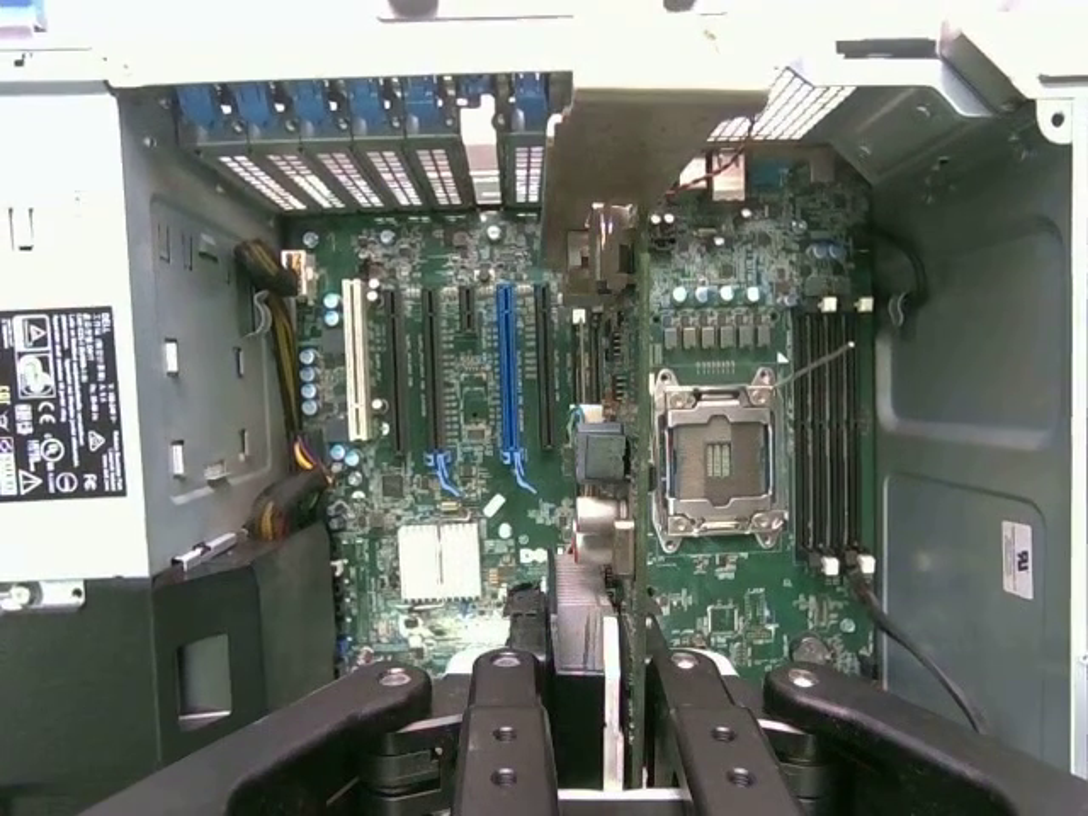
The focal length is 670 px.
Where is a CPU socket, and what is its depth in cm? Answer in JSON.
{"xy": [719, 441], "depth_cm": 37.3}
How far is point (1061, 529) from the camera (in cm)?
24.4
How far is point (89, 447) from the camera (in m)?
0.223
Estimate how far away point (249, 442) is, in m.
0.317
